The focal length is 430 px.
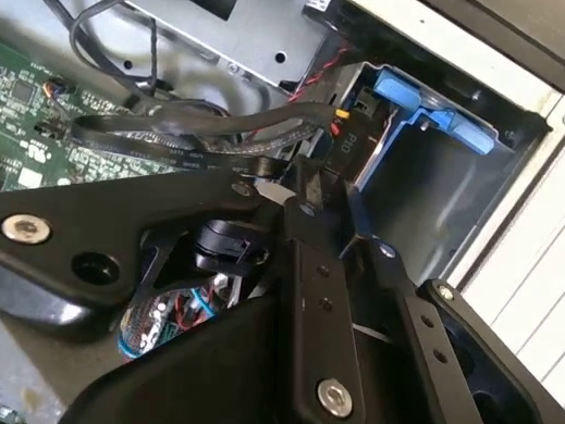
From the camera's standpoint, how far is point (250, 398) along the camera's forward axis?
0.226 ft

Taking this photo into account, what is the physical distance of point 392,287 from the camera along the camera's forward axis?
0.343 ft

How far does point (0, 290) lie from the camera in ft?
0.219

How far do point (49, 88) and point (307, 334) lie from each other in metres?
0.261

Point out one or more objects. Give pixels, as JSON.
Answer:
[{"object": "blue carrier", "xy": [426, 110]}, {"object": "black disk wire plug", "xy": [349, 142]}]

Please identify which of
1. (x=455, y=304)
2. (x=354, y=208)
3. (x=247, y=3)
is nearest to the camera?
(x=455, y=304)

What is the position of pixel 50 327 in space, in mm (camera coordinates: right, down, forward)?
(-36, 18, 68)

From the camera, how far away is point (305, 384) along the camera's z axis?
66 mm

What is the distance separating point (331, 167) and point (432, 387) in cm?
9.9

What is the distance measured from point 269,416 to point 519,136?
0.136m

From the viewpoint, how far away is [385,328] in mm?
97

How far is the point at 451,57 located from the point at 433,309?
82 mm

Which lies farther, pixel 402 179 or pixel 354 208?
pixel 402 179

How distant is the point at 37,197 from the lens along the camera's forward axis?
0.079m

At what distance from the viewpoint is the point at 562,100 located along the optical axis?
0.138m

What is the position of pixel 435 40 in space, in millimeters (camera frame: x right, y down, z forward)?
(49, -54, 133)

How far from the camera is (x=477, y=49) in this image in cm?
13.4

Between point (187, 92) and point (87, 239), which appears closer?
point (87, 239)
